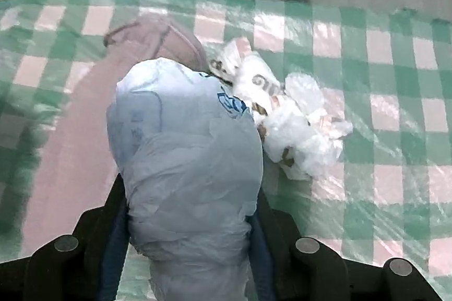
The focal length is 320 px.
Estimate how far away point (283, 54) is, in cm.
29.7
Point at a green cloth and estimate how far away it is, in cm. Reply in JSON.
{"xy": [422, 182], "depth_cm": 23.0}
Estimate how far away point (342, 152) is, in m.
0.257
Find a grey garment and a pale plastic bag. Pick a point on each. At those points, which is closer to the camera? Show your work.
Grey garment: at (76, 170), depth ≈ 20.6 cm
Pale plastic bag: at (184, 142), depth ≈ 9.3 cm
Compare the depths: 9.3 < 20.6
Closer: pale plastic bag
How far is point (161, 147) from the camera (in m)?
0.094
